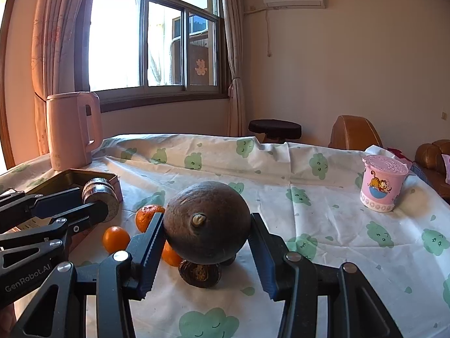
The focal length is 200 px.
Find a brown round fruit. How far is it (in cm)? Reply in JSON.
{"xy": [207, 219], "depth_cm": 9.1}
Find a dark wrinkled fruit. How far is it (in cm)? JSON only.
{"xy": [196, 275], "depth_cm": 17.0}
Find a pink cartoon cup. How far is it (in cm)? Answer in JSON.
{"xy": [375, 191], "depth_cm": 25.7}
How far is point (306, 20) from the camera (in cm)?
173.7
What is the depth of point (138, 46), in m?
1.385
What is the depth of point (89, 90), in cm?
109.8
